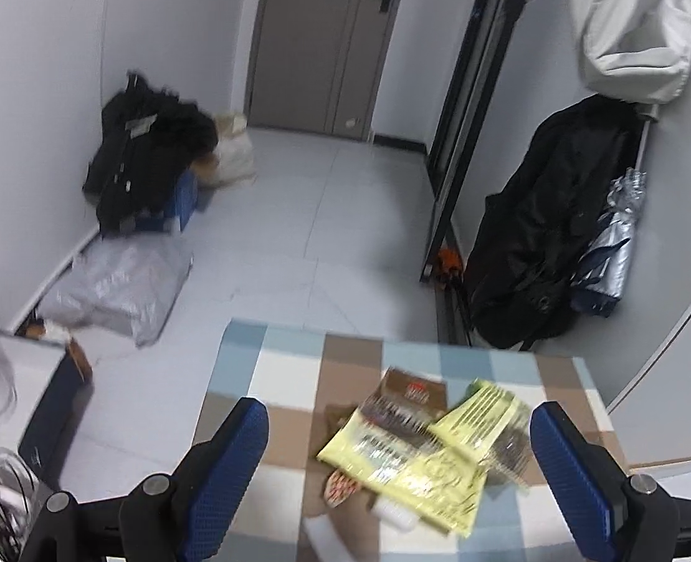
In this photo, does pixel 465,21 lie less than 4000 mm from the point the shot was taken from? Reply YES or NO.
YES
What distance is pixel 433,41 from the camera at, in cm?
approx. 193.7 cm
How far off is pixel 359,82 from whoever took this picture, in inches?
approx. 84.9 in
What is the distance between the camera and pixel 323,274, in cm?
approx. 119.4 cm
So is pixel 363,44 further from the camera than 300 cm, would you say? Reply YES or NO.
NO
